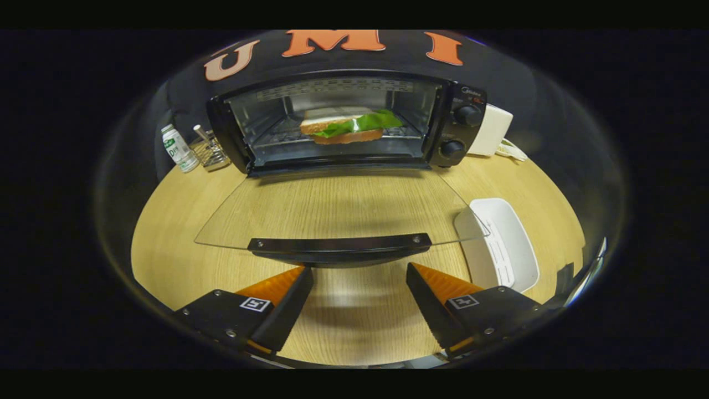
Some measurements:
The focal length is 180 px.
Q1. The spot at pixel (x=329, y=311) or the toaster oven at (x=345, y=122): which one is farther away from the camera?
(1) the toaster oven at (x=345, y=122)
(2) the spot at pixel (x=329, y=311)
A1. 1

